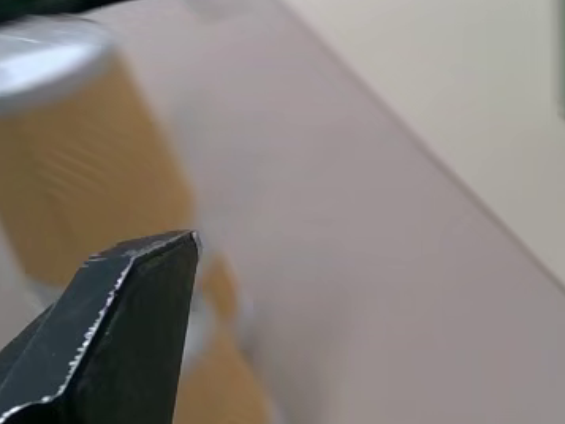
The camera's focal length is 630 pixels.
[request] Which one's further back, the spot at column 233, row 405 or the spot at column 16, row 135?
1. the spot at column 233, row 405
2. the spot at column 16, row 135
[reply] 1
[request] Which one's further back, the spot at column 3, row 38 or the spot at column 561, row 111?
1. the spot at column 3, row 38
2. the spot at column 561, row 111
[reply] 2
[request] Which one's further back, the spot at column 98, row 266 or the spot at column 230, row 421?
1. the spot at column 230, row 421
2. the spot at column 98, row 266
[reply] 1
[request] I need to know if the spot at column 108, row 94 is closer than 0.3 metres to the camera.
1. Yes
2. No
[reply] 1
[request] Give an estimate of the distance between the spot at column 108, row 94 and the spot at column 230, row 421.
1. 0.06 metres
2. 0.50 metres
3. 0.24 metres
4. 0.12 metres
[reply] 4
[request] The spot at column 233, row 405 is how far from the spot at column 16, row 135?
1. 0.11 metres
2. 0.24 metres
[reply] 1
